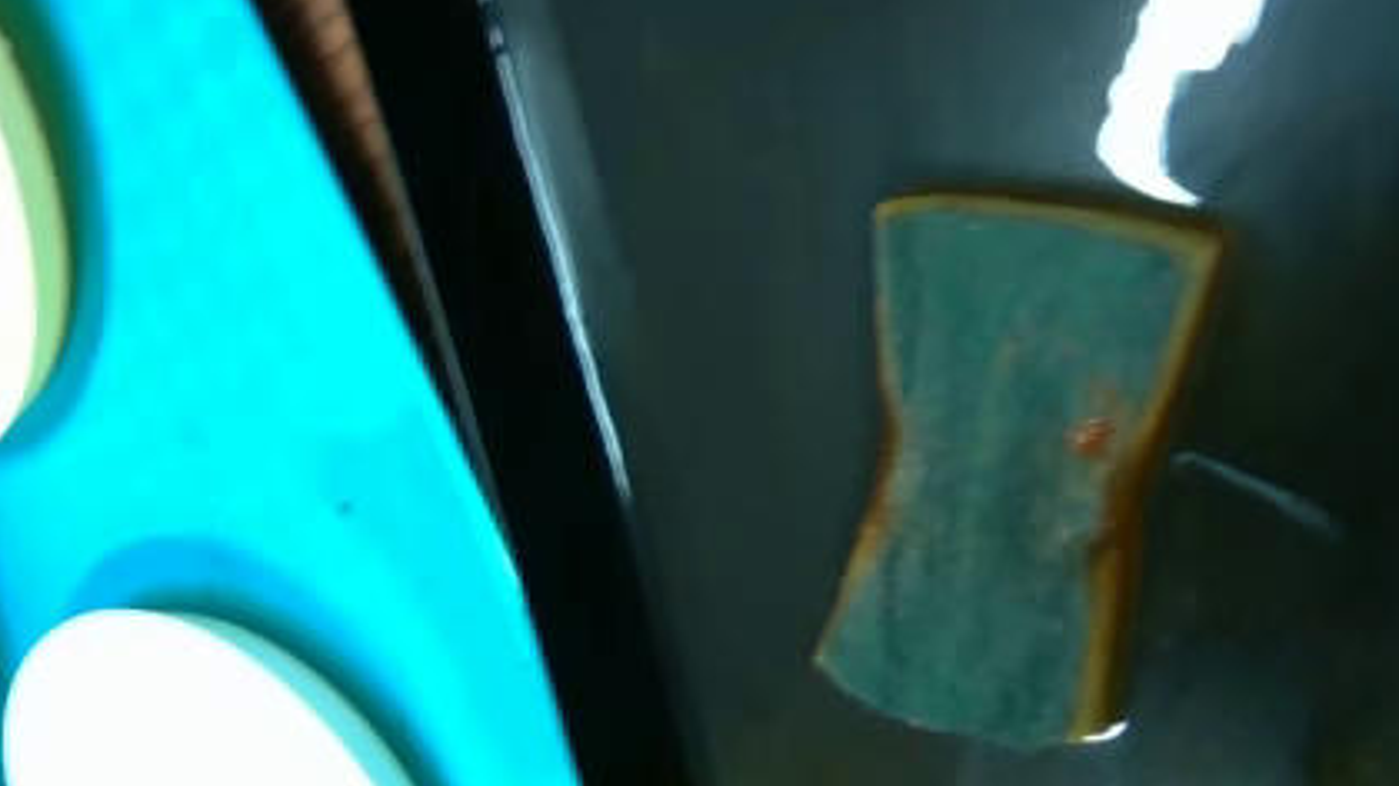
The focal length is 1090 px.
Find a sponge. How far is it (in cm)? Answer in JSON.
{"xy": [1044, 298], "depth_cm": 17.5}
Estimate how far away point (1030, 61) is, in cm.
18.6
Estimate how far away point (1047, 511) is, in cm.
18.7
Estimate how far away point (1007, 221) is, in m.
0.174
